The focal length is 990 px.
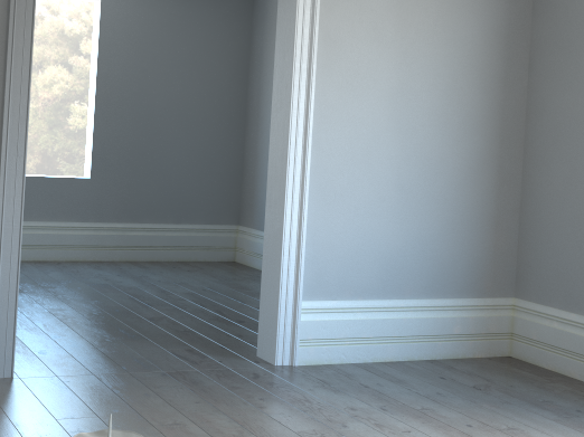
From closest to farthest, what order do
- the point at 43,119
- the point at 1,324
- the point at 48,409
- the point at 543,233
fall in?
the point at 48,409, the point at 1,324, the point at 543,233, the point at 43,119

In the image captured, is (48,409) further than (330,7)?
No

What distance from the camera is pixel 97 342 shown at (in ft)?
19.1

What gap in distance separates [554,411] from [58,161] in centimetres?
757

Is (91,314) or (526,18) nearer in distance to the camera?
(526,18)

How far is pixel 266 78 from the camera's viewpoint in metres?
9.42

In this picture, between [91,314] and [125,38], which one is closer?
[91,314]

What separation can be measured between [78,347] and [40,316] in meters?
0.88

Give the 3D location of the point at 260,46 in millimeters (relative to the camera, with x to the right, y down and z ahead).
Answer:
(-307, -1672, 9553)

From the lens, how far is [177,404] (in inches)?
184

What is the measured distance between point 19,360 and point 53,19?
265 inches

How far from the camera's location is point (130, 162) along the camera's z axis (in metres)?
9.29

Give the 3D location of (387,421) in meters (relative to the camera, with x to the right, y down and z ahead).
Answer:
(0.43, 0.92, 4.67)

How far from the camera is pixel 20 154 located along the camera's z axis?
4796mm

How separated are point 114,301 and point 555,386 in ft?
10.3

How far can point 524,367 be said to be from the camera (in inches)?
239

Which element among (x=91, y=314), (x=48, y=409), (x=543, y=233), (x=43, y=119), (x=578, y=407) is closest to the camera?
(x=48, y=409)

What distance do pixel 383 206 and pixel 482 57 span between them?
3.70 feet

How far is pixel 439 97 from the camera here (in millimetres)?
5955

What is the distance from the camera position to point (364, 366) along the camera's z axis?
5759mm

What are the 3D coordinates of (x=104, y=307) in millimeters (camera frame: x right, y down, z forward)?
(-1307, 624, 6909)

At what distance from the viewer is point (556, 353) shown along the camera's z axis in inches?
236

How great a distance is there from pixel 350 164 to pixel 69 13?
654cm
